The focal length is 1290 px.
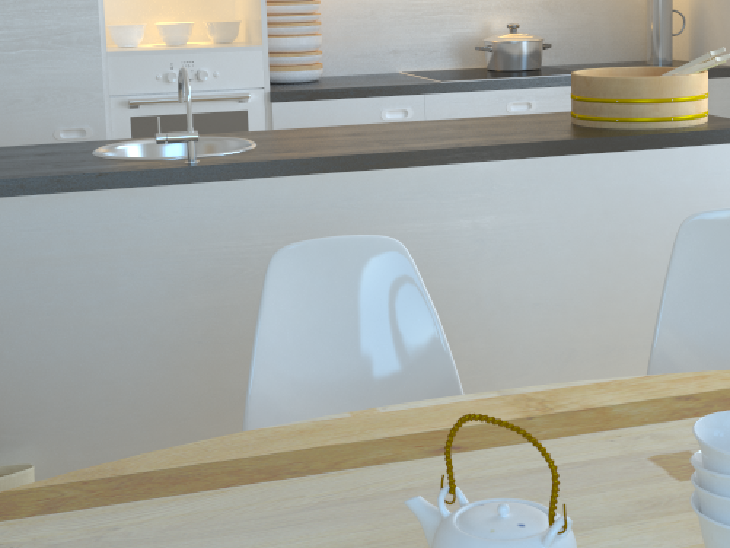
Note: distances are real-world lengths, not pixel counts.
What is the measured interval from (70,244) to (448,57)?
2955 millimetres

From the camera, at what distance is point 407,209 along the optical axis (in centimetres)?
311

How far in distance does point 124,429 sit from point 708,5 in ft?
11.6

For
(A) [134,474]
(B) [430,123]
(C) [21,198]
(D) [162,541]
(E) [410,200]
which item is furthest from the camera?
(B) [430,123]

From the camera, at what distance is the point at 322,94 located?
483 centimetres

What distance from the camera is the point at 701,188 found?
3317mm

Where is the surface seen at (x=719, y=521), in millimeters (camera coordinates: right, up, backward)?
(365, -254, -1330)

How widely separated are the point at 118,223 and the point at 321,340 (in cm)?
79

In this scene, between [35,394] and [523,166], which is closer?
[35,394]

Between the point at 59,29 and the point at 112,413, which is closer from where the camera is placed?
the point at 112,413

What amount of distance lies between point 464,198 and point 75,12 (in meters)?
2.01

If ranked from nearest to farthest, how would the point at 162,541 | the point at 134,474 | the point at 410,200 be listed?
the point at 162,541
the point at 134,474
the point at 410,200

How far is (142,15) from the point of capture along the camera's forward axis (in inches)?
203

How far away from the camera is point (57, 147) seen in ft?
11.0

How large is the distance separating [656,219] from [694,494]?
199cm

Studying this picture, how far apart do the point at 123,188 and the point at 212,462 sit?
50.3 inches

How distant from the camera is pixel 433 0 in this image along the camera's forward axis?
5481 millimetres

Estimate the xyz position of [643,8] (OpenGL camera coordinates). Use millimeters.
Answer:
(1268, 1211, -5751)

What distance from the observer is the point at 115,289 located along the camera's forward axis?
2965mm

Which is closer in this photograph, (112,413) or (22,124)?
(112,413)

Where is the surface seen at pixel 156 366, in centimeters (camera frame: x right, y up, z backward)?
(-48, -21, -303)

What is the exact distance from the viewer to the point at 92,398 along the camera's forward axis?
300 centimetres

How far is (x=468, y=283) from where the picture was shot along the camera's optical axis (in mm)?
3197
